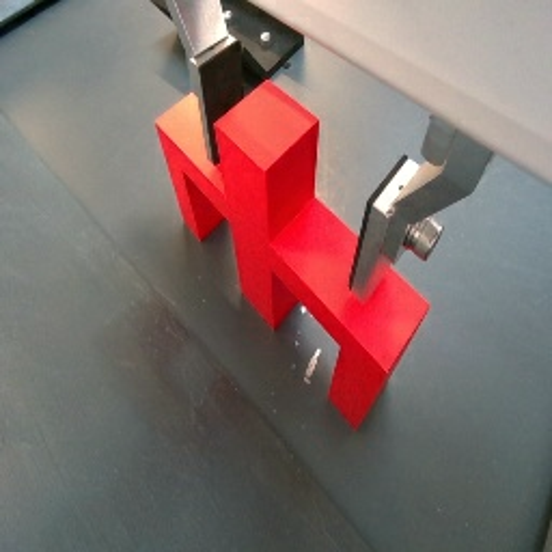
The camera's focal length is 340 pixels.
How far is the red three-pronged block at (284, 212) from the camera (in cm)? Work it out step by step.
True size ≈ 15.3 cm
Edge pixels: (189, 96), (400, 355)
Size in pixels = √((400 - 189)² + (355 - 96)²) = 334 px
Depth = focal length · true size / size in pixels = 340 · 15.3 / 334 = 15.6 cm
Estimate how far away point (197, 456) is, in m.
0.140
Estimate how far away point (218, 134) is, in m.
0.135
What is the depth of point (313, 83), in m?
0.303
